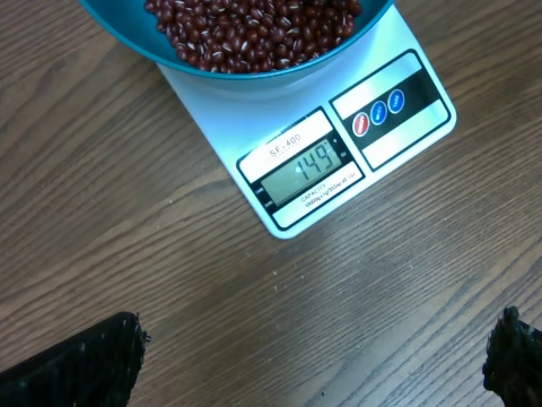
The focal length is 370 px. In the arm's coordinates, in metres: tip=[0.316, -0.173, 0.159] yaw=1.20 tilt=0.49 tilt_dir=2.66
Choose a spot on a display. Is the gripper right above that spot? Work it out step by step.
Display: pixel (312, 165)
Going straight down, the gripper lands at: (305, 258)
Offset right in the picture ≈ 0.003 m
Offset up in the picture ≈ 0.064 m
Picture right, in the arm's axes = (cos(yaw), sin(yaw)) = (cos(1.20), sin(1.20)) = (0.362, 0.932)
Picture up, in the arm's axes = (-sin(yaw), cos(yaw)) = (-0.932, 0.362)
Move = offset right × picture right + offset up × picture up = 0.003 × (0.362, 0.932) + 0.064 × (-0.932, 0.362) = (-0.059, 0.026) m
Goal = tip + move = (0.316, -0.173) + (-0.059, 0.026) = (0.257, -0.147) m
Distance to move = √((-0.059)² + 0.026²) = 0.064 m
Lined up (within 0.02 m)? 0.064 ≥ 0.02, so no
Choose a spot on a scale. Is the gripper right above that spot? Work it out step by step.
Scale: pixel (309, 137)
Going straight down, the gripper lands at: (305, 258)
Offset right in the picture ≈ 0.001 m
Offset up in the picture ≈ 0.082 m
Picture right, in the arm's axes = (cos(yaw), sin(yaw)) = (cos(1.20), sin(1.20)) = (0.362, 0.932)
Picture up, in the arm's axes = (-sin(yaw), cos(yaw)) = (-0.932, 0.362)
Move = offset right × picture right + offset up × picture up = 0.001 × (0.362, 0.932) + 0.082 × (-0.932, 0.362) = (-0.076, 0.031) m
Goal = tip + move = (0.316, -0.173) + (-0.076, 0.031) = (0.240, -0.142) m
Distance to move = √((-0.076)² + 0.031²) = 0.082 m
Lined up (within 0.02 m)? 0.082 ≥ 0.02, so no
